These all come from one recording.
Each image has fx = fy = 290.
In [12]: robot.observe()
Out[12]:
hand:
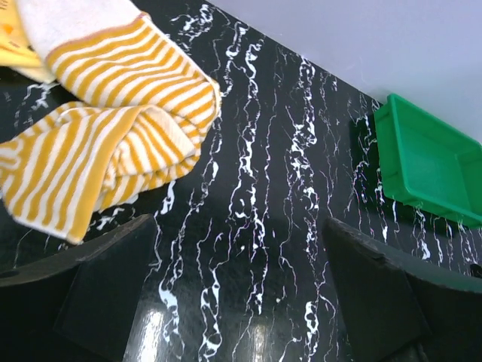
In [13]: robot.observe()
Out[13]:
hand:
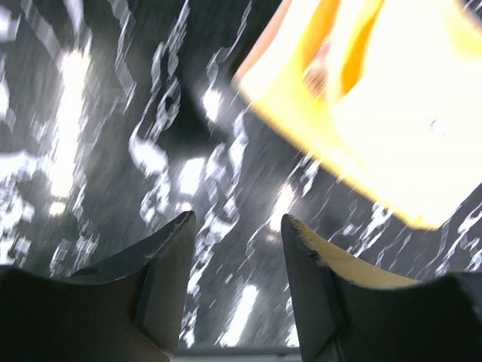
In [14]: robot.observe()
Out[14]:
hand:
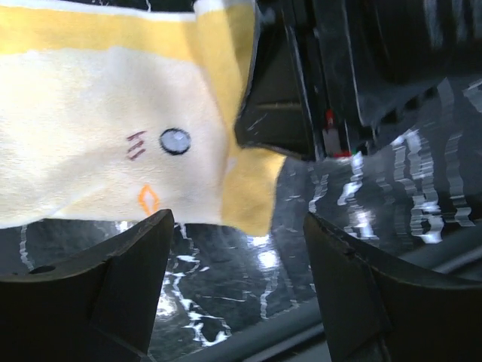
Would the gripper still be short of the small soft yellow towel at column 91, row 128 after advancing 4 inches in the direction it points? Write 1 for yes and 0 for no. 0
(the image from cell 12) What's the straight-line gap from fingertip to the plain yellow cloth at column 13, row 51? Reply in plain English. Straight-line range from the fingertips to the plain yellow cloth at column 13, row 51: 14.4 inches.
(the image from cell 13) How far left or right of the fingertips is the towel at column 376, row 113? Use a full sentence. The side offset from the fingertips to the towel at column 376, row 113 works out to 4.1 inches to the right.
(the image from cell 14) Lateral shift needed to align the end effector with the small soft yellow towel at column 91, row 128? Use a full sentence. Seen from the wrist camera, the small soft yellow towel at column 91, row 128 is offset from the fingertips by 3.9 inches to the left.
